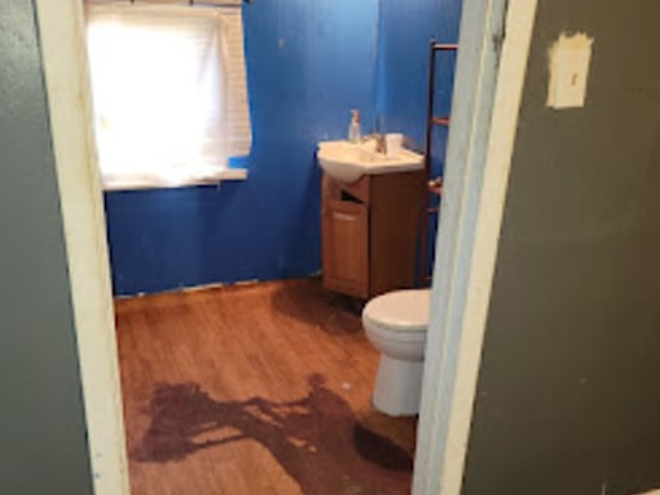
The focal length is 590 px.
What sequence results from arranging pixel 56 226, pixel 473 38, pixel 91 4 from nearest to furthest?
1. pixel 56 226
2. pixel 473 38
3. pixel 91 4

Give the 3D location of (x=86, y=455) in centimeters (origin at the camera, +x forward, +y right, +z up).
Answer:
(120, -51, -43)

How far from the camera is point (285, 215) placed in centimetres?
346

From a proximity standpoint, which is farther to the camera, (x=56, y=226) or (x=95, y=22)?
(x=95, y=22)

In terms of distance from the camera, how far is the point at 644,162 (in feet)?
4.67

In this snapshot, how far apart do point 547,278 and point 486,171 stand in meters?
0.35

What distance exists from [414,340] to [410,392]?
270 millimetres

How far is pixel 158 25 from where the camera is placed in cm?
285

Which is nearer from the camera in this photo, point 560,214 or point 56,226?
point 56,226

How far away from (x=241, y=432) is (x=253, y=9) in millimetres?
2101

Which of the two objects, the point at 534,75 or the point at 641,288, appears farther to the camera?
the point at 641,288

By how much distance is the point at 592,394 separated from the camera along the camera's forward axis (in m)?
1.63

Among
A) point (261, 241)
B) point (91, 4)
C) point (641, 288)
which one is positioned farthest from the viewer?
point (261, 241)

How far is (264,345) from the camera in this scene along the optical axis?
2807mm

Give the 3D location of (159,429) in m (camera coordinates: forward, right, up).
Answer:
(2.19, -0.64, -0.69)

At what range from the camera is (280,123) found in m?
3.29

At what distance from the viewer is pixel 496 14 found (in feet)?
3.86

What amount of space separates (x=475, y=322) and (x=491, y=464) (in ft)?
1.51

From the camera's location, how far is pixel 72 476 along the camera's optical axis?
3.97 feet

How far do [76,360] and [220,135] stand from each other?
2134mm

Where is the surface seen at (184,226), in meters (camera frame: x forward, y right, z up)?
(3.25, -0.80, 0.11)

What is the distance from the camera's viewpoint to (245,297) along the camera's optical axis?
3339 millimetres

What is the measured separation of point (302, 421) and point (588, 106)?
4.95 ft
